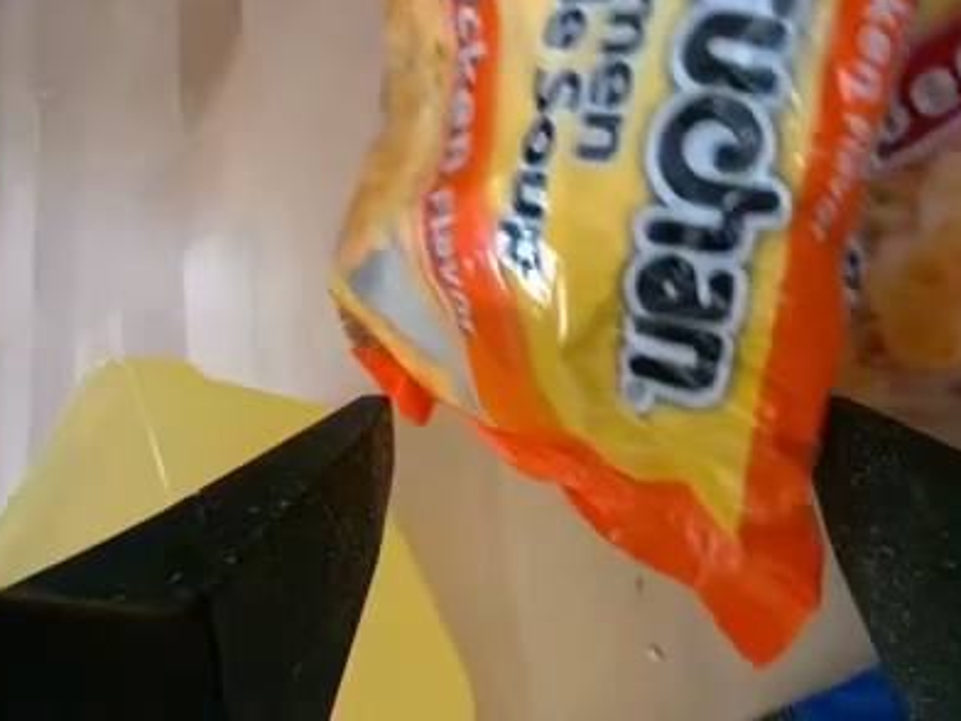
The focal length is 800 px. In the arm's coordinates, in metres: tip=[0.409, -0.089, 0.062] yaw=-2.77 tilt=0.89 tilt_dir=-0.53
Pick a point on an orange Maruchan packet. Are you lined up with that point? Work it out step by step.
Orange Maruchan packet: at (650, 6)
Spot straight below the gripper: (597, 426)
Gap right in the picture ≈ 0.022 m
Gap up in the picture ≈ 0.046 m
Picture right, in the arm's axes = (cos(yaw), sin(yaw)) = (cos(-2.77), sin(-2.77)) = (-0.932, -0.363)
Picture up, in the arm's axes = (-sin(yaw), cos(yaw)) = (0.363, -0.932)
Move = gap right · picture right + gap up · picture up = 0.022 · (-0.932, -0.363) + 0.046 · (0.363, -0.932) = (-0.004, -0.051) m
Target = tip + move = (0.409, -0.089) + (-0.004, -0.051) = (0.405, -0.140) m
Distance to move = √((-0.004)² + (-0.051)²) = 0.051 m
Lined up (within 0.02 m)? 0.051 ≥ 0.02, so no
